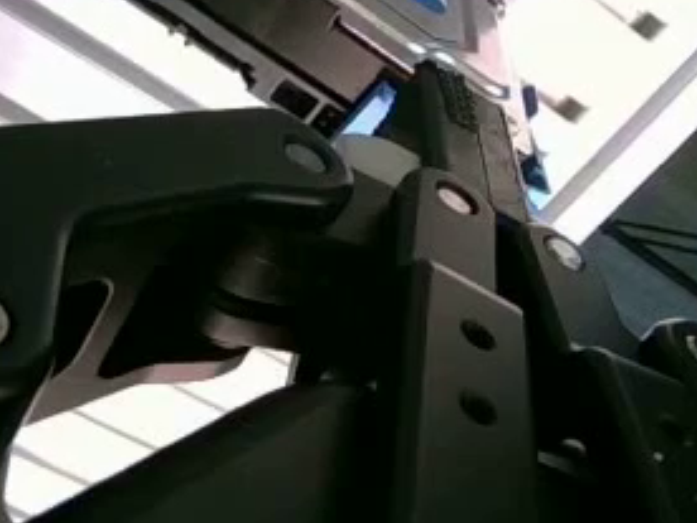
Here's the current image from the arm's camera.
Operator: Work out how far the spot at <31, 94> is from the camera's viewpoint. Answer in centimeters. Number only.
Robot: 35.9
Operator: The spot at <31, 269> nearer to the lens than the spot at <440, 253>? Return a boolean.
Robot: true
Operator: Give me the range from the camera to the spot at <420, 170>. Answer in centimeters. Number only.
Robot: 12.2
Operator: What distance is the spot at <183, 243> from the camera at (centimeters)? Number only.
Robot: 10.3
